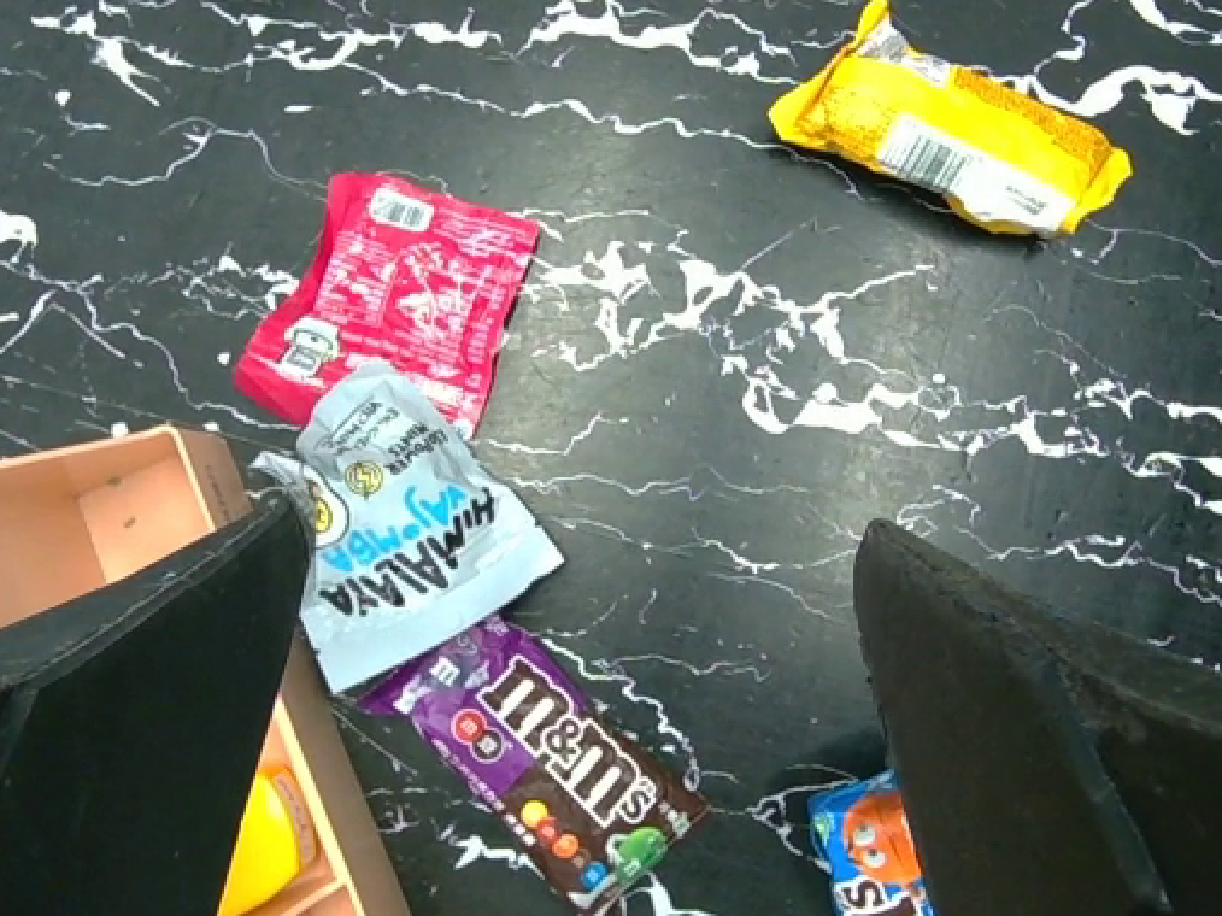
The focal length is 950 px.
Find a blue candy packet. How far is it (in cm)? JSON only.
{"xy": [861, 835], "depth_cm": 30.9}
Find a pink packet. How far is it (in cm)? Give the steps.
Pixel: (413, 280)
Edge pixels: (299, 286), (496, 348)
Span in pixels = sqrt((496 - 299)**2 + (348 - 286)**2) = 207 px
True span ~ 7.7 cm
Distance from the camera = focal length * true span / span in pixels = 950 * 7.7 / 207 = 35.3 cm
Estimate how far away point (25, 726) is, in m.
0.077
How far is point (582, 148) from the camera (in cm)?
36.7
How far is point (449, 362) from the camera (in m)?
0.355
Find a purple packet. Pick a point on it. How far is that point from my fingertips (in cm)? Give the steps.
Where the fingertips would meet: at (573, 541), depth ~ 14.9 cm
Purple packet: at (589, 801), depth ~ 32.6 cm
Forward = object depth - fingertip depth = 32.6 - 14.9 = 17.7 cm
Right of the fingertips ~ 0.3 cm
Down from the fingertips ~ 11.3 cm
Straight-line distance = sqrt(forward**2 + right**2 + down**2) = sqrt(17.7**2 + 0.3**2 + 11.3**2) = 21.0 cm
